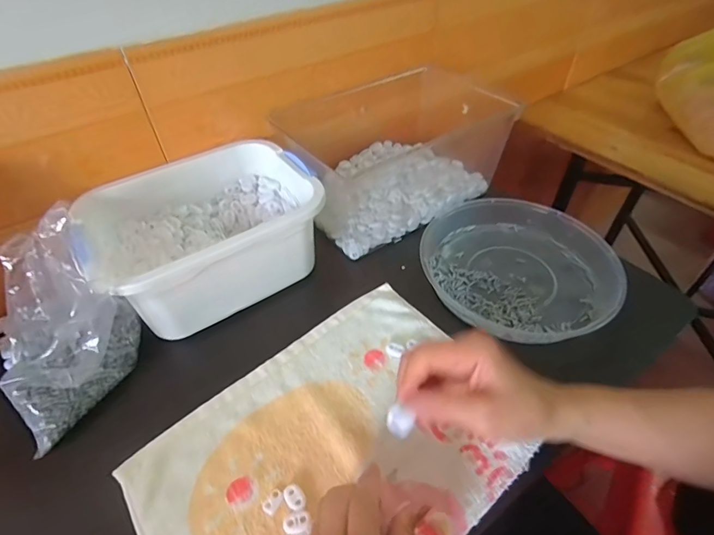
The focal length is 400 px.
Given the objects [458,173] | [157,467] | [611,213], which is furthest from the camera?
[611,213]

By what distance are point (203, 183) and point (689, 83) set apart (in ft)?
2.977

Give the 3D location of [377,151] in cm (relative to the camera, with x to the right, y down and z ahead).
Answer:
(3.6, -19.6, 67.9)

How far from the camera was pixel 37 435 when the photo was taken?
38.1 centimetres

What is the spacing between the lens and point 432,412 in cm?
29.5

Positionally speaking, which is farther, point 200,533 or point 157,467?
point 157,467

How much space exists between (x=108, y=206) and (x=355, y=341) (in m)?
0.327

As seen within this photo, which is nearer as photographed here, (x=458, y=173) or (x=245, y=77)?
(x=245, y=77)

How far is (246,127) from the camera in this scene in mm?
545

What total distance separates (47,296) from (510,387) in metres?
0.426

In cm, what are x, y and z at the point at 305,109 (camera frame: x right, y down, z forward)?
(-7.6, -23.4, 59.4)

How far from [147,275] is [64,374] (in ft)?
0.383

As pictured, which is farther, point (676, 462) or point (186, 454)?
point (186, 454)

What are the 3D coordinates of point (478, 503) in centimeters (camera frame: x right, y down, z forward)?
(10.3, 19.9, 33.8)

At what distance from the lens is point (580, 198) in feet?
4.902

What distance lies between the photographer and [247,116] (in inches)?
21.14

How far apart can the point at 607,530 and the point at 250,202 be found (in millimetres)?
874

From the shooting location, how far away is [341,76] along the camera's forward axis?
60.3 centimetres

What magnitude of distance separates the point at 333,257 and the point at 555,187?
0.936 metres

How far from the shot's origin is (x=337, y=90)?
0.612 metres

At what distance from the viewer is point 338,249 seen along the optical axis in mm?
554

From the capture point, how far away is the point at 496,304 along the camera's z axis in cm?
48.6

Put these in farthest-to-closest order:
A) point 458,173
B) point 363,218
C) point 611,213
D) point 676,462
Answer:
point 611,213, point 458,173, point 363,218, point 676,462
